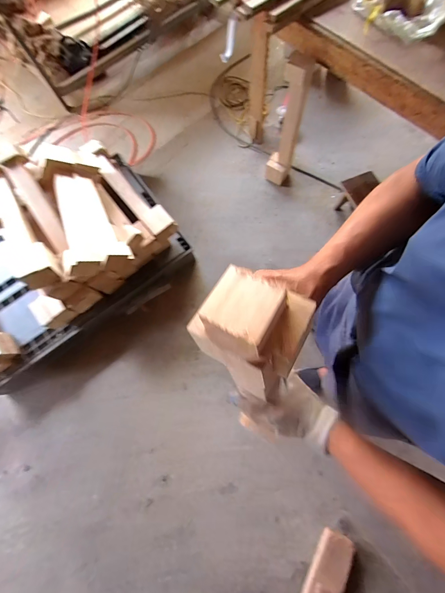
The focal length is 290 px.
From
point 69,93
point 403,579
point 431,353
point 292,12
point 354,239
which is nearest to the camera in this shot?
point 431,353

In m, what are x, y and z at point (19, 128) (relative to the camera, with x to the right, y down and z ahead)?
(-1.253, -1.049, 1.712)

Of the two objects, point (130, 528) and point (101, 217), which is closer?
point (101, 217)

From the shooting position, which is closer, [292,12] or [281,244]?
[292,12]

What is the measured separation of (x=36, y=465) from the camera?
137.9cm

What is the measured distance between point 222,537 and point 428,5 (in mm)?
2085

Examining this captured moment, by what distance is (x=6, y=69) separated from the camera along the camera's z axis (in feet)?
5.832

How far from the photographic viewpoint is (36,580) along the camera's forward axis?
1.285m

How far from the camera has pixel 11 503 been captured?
135.4 cm

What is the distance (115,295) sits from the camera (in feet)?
4.673

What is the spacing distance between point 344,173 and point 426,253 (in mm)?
1471

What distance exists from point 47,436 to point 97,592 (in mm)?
624

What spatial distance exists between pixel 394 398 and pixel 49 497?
5.119 feet

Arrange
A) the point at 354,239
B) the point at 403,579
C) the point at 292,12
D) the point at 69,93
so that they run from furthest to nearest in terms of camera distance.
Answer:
the point at 69,93
the point at 403,579
the point at 292,12
the point at 354,239

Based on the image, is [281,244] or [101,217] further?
[281,244]

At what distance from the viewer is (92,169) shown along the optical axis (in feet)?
3.985

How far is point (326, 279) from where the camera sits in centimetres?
38.3

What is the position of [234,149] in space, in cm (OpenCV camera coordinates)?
(7.1, -85.1, 156.5)

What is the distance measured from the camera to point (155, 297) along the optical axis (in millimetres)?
1501

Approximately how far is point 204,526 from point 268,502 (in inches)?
11.07

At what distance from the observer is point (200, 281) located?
1527 mm

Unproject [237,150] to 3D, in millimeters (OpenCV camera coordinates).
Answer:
(88, -849, 1565)

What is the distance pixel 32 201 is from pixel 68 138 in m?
0.705
